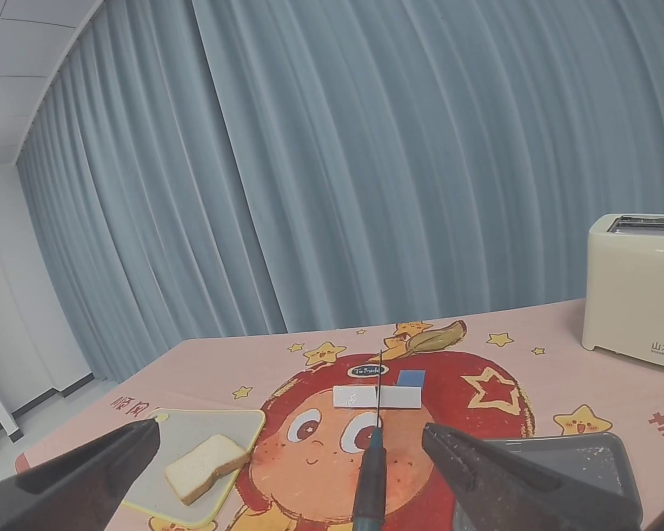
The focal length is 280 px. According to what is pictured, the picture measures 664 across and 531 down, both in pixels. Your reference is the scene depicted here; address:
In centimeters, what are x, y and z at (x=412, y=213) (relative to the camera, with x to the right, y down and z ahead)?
(27.0, -17.5, 93.6)

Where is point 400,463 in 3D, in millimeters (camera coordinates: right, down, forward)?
(74, 196, 240)

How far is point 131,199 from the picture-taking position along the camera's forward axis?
1380 mm

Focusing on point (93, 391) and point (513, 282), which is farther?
point (93, 391)

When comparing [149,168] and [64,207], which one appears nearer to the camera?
[149,168]

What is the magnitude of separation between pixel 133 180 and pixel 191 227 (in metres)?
0.535

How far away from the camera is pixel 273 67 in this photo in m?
0.951

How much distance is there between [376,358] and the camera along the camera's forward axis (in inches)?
17.78

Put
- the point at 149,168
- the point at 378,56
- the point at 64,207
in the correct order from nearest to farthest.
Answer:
1. the point at 378,56
2. the point at 149,168
3. the point at 64,207

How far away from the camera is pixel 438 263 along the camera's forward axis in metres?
0.957

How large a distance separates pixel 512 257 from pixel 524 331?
1.913 ft

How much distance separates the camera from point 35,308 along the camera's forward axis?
211.7cm

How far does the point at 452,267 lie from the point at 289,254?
622 mm

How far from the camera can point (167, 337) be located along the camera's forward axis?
5.371 ft

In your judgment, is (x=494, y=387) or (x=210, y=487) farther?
(x=494, y=387)

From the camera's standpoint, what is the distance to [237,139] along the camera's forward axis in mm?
1040

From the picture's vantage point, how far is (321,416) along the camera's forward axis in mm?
340

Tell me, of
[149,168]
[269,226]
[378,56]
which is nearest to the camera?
[378,56]

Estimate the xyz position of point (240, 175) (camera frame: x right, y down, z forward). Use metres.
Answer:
(-0.360, -0.369, 1.069)

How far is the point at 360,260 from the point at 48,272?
3.593m

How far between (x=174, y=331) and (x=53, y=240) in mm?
1955

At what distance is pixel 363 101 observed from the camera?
896 mm

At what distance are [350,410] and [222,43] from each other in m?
1.368
